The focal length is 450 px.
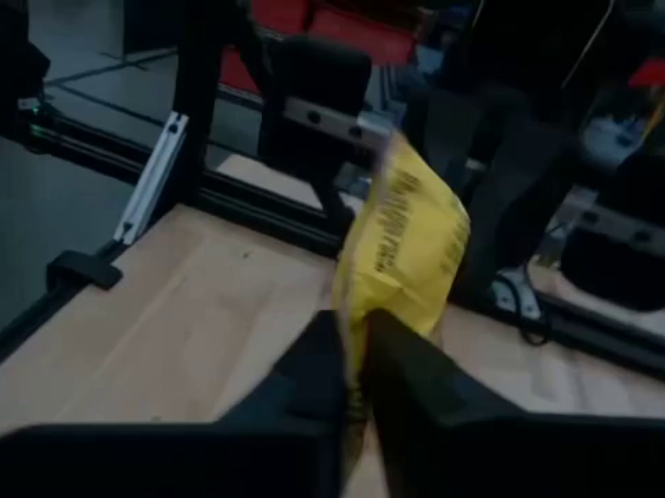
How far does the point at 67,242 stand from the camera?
1610 millimetres

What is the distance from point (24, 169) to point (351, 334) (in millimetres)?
2305

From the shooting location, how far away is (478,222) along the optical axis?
0.518 ft

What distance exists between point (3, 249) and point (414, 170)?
1795 millimetres

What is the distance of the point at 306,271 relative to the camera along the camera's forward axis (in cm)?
50.4

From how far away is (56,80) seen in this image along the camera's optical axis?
106.00 inches

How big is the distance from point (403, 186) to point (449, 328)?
0.42 m

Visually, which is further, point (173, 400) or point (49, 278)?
point (49, 278)

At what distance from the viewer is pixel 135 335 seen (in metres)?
0.36

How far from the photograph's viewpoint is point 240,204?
1.803 feet

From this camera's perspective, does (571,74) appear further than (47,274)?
No

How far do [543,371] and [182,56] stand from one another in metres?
0.50

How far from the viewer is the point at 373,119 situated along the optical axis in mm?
204

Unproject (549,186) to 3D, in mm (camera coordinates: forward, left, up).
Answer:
(172, -80, 23)

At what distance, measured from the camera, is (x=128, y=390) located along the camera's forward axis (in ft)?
1.03

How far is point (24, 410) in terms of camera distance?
27.8 cm

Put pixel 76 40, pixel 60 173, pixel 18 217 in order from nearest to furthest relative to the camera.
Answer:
1. pixel 18 217
2. pixel 60 173
3. pixel 76 40

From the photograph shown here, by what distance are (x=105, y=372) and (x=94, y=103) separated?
278.2 cm

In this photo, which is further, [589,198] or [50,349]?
[50,349]

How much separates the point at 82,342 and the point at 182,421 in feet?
0.34

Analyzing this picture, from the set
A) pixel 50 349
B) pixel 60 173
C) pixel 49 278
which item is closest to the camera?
pixel 50 349

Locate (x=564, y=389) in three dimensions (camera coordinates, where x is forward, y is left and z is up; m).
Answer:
(0.477, -0.237, -0.145)

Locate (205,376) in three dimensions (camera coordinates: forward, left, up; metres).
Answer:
(0.347, 0.100, -0.101)
